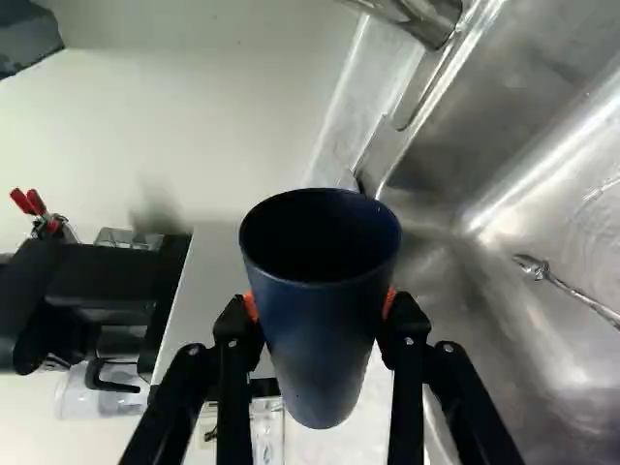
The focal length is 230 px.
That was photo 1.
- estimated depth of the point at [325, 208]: 15.9 cm
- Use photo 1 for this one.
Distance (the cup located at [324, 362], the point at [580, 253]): 38.8 cm
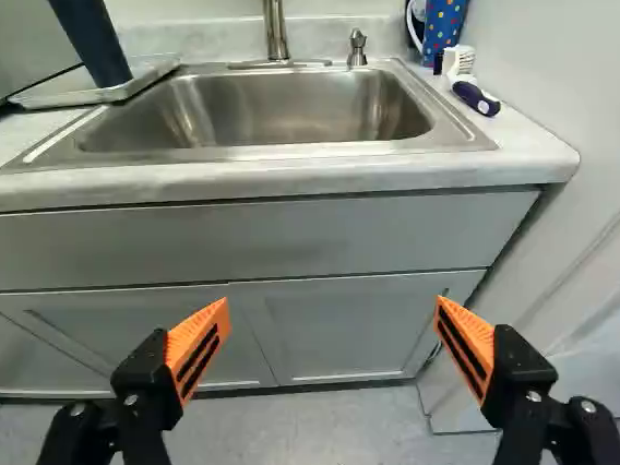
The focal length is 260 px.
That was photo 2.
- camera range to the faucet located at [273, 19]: 58.1 cm
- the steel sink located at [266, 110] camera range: 68.4 cm
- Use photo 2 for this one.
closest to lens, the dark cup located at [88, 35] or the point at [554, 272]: The point at [554, 272]
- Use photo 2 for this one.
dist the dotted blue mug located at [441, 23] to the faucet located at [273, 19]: 35.4 cm
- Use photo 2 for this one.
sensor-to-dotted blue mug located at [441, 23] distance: 52.8 cm
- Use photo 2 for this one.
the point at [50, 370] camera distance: 65.5 cm
